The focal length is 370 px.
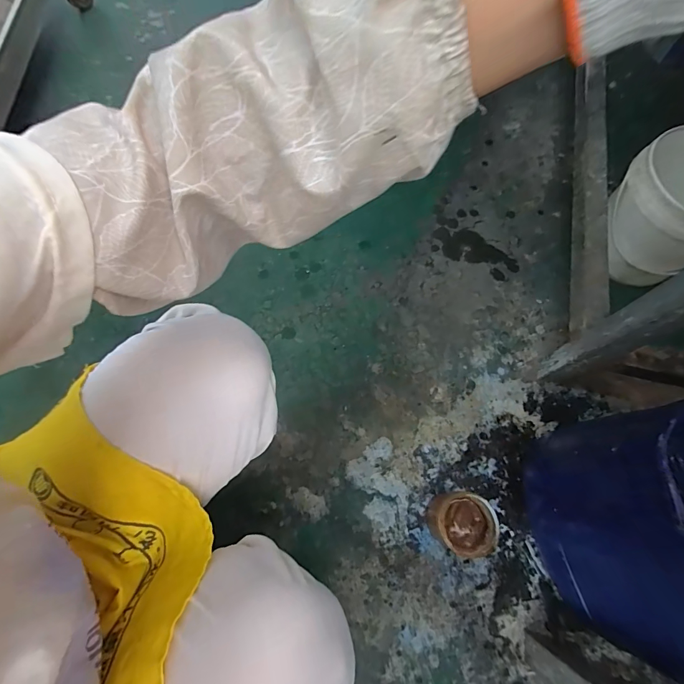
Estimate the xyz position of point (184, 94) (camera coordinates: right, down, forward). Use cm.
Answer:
(-7.1, -11.1, 16.5)

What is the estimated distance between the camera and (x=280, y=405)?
0.677 meters

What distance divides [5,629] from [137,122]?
0.255 m

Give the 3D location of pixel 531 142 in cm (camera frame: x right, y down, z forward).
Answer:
(47.0, -49.4, 91.4)

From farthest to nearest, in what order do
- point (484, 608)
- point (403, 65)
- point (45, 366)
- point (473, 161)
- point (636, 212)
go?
point (473, 161) > point (45, 366) > point (636, 212) > point (484, 608) > point (403, 65)

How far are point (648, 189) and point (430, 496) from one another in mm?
635

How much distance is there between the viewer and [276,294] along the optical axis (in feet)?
2.479

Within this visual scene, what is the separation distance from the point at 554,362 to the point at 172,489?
1.992 feet

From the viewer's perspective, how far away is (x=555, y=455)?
52.2cm

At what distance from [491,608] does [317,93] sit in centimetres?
69.9

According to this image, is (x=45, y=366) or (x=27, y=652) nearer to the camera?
(x=27, y=652)

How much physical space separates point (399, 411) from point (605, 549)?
1.096ft

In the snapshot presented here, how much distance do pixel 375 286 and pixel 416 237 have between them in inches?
6.01

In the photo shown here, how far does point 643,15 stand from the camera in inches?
4.75

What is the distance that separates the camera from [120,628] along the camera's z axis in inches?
11.95

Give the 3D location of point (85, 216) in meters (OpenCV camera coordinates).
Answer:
(-0.115, -0.056, 0.165)

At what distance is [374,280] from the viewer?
76.6 cm

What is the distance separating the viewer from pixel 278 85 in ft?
0.539

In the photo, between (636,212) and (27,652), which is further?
(636,212)

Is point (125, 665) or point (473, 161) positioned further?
point (473, 161)

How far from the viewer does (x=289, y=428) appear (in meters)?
0.659

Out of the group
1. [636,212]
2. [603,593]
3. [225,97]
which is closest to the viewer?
[225,97]

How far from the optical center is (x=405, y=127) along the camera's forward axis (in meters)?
0.149
